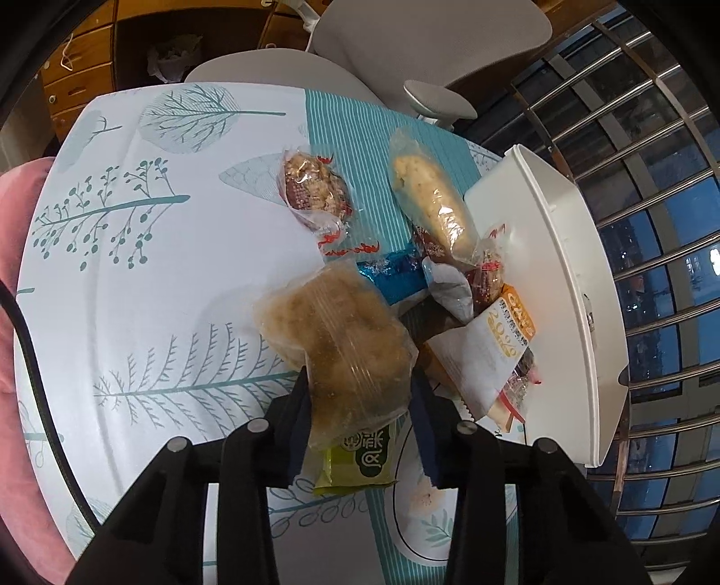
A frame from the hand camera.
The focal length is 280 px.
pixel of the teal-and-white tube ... Not found
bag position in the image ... 431,198
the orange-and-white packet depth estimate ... 6.1 inches
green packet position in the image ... 360,458
